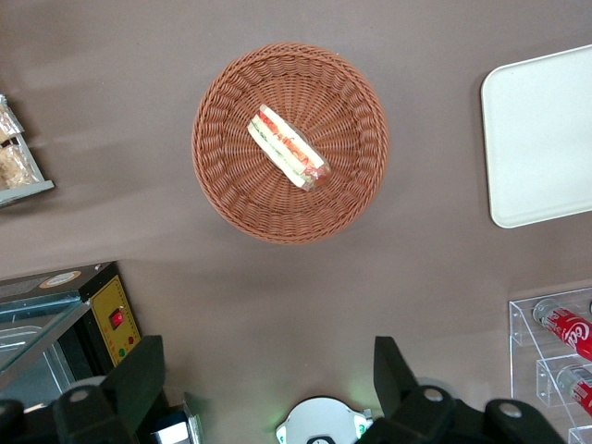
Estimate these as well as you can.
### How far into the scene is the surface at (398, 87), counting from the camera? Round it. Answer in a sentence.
From where the picture was taken, the surface at (398, 87) is about 0.56 m away.

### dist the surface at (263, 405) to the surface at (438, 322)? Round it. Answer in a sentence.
Measured point to point, the surface at (263, 405) and the surface at (438, 322) are 0.39 m apart.

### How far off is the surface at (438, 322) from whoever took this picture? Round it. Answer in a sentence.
The surface at (438, 322) lies at roughly 0.68 m from the camera.

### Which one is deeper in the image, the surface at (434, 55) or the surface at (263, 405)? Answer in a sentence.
Measured from the camera, the farther of the surface at (263, 405) and the surface at (434, 55) is the surface at (263, 405).

